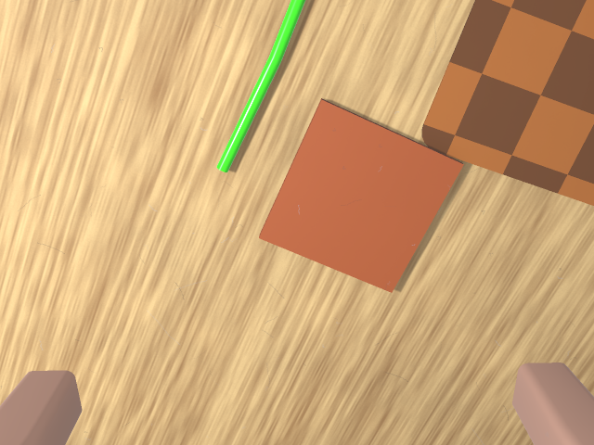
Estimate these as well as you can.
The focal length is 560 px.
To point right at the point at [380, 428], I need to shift 2.1 inches to the right and 7.1 inches down.
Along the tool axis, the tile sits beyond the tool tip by 7.1 inches.
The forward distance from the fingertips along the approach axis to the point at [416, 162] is 7.1 inches.
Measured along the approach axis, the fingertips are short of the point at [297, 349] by 7.1 inches.
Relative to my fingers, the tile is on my right.
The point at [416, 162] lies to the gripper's right.
